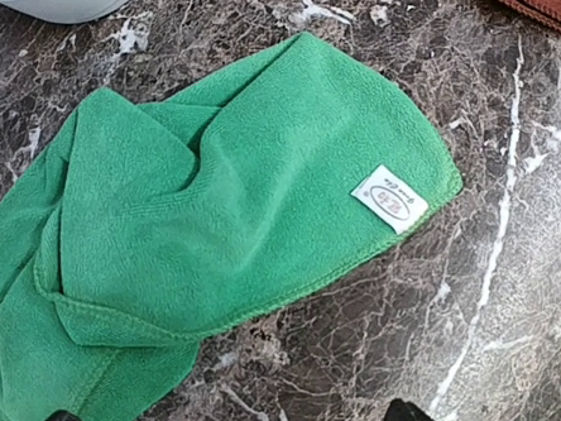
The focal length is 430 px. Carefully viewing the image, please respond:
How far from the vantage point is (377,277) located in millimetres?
224

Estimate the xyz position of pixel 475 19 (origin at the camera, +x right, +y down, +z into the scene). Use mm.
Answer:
(131, -123, 248)

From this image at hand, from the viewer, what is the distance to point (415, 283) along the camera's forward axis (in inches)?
8.79

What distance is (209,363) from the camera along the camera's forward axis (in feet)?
0.720

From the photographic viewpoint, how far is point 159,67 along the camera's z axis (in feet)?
0.813

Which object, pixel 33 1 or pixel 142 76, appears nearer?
pixel 33 1

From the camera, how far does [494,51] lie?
0.244 metres

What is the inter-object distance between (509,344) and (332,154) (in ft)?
0.483

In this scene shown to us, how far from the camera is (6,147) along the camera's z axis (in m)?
0.243

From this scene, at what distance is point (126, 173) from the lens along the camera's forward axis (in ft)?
0.649

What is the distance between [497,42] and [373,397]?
0.745ft

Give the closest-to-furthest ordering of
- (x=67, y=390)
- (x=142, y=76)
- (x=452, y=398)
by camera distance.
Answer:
(x=67, y=390) → (x=452, y=398) → (x=142, y=76)

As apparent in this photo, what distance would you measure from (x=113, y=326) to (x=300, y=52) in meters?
0.169

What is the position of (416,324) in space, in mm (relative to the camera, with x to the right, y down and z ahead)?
(73, 60, 220)

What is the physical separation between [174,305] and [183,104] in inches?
4.22

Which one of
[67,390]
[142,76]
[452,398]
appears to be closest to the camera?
[67,390]

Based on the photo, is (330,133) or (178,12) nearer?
(330,133)

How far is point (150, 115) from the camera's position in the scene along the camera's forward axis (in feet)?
0.733

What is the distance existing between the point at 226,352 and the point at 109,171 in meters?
0.111

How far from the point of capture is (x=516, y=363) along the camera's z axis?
0.213 m

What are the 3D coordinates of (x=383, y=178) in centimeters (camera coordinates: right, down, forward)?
(5.5, -1.7, 22.8)

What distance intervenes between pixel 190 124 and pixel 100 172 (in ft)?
0.177
